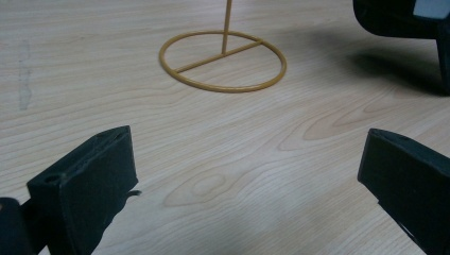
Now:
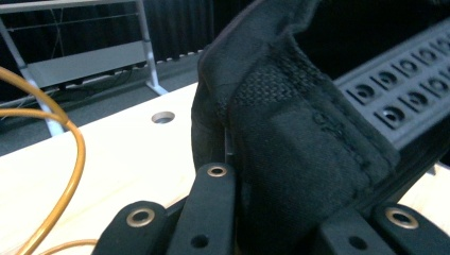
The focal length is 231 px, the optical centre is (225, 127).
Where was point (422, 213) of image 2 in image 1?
out of view
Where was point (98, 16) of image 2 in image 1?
out of view
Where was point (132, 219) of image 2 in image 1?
on the gripper
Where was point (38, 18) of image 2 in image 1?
out of view
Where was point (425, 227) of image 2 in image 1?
on the gripper
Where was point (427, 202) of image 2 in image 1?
out of view
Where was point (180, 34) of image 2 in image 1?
out of view
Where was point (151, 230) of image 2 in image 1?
on the gripper
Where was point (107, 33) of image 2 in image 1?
out of view
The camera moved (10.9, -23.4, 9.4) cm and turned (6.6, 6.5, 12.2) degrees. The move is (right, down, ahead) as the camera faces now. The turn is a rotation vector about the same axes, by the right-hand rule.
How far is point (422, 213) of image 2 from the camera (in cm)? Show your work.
Same point in image 1: out of view, so can't triangulate
Depth by eye ~ 30.4 cm
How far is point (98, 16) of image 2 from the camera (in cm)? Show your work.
Same point in image 1: out of view, so can't triangulate
Depth by eye ~ 171.8 cm
